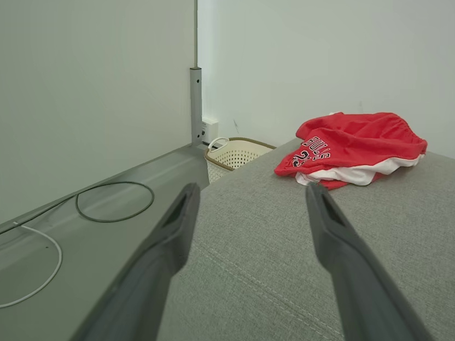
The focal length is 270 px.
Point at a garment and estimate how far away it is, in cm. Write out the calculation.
Position in the image: (357, 146)
Opposite edges: (285, 156), (424, 140)
Span in pixels = sqrt((424 - 285)**2 + (156 - 140)**2) = 140 px
True span ~ 21.3 cm
Depth = focal length * true span / span in pixels = 270 * 21.3 / 140 = 41.1 cm
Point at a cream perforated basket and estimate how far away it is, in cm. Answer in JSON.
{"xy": [240, 149], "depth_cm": 98.7}
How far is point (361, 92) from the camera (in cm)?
71.4
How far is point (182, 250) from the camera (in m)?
0.083
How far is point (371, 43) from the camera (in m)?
0.666
